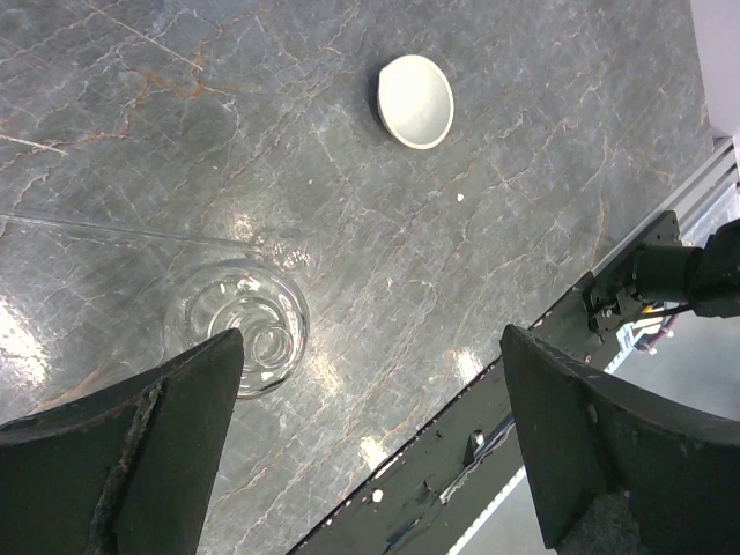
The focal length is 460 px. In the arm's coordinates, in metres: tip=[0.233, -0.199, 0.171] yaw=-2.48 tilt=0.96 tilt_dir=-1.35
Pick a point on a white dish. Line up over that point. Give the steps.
White dish: pixel (414, 93)
Where the gripper would land: (241, 299)
Error right in the image ≈ 0.123 m
Error up in the image ≈ 0.146 m
Image right, in the arm's axes = (cos(yaw), sin(yaw)) = (cos(-2.48), sin(-2.48)) = (-0.789, -0.614)
Image up, in the arm's axes = (-sin(yaw), cos(yaw)) = (0.614, -0.789)
Move = error right × image right + error up × image up = 0.123 × (-0.789, -0.614) + 0.146 × (0.614, -0.789) = (-0.007, -0.191) m
Target = tip + move = (0.233, -0.199) + (-0.007, -0.191) = (0.226, -0.390) m
Length of the move = √((-0.007)² + (-0.191)²) = 0.191 m
Lined up already (within 0.02 m)? 0.191 ≥ 0.02, so no
